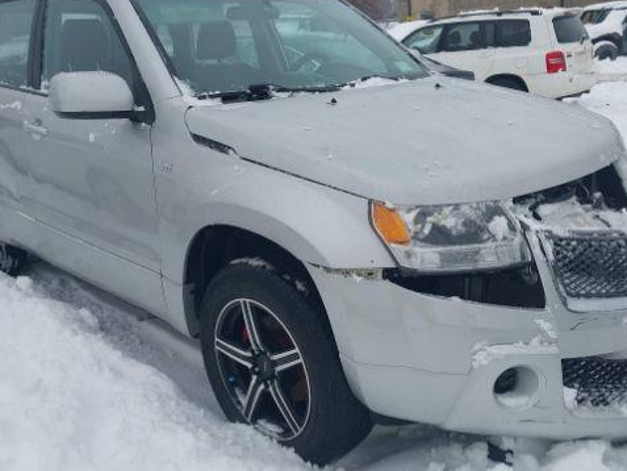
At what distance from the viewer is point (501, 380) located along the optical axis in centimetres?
249

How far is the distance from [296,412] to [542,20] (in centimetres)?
1091

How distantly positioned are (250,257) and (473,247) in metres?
0.87

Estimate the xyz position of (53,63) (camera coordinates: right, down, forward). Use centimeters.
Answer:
(-135, -89, 394)

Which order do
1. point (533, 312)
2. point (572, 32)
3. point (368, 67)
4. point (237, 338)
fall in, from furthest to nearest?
point (572, 32) → point (368, 67) → point (237, 338) → point (533, 312)

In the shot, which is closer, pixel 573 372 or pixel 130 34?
pixel 573 372

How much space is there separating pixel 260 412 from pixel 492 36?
426 inches

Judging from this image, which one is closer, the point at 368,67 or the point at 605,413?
the point at 605,413

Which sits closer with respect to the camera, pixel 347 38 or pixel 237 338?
pixel 237 338

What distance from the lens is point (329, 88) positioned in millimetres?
3392

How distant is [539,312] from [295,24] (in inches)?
82.4

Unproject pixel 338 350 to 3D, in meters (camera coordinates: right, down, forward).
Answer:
(0.08, 0.38, 2.53)

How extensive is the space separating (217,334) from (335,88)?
4.01 feet

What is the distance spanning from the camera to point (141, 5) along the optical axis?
11.2ft

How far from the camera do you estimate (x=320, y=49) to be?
12.3ft

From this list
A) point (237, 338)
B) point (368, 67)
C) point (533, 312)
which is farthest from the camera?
point (368, 67)

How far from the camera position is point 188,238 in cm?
297

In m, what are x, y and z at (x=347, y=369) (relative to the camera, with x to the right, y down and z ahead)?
(0.11, 0.44, 2.51)

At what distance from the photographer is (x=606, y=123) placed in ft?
10.4

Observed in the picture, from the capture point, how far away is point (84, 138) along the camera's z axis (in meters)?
3.51

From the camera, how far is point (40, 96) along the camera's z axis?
155 inches

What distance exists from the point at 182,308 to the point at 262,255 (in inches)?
20.6

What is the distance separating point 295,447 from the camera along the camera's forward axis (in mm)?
2809
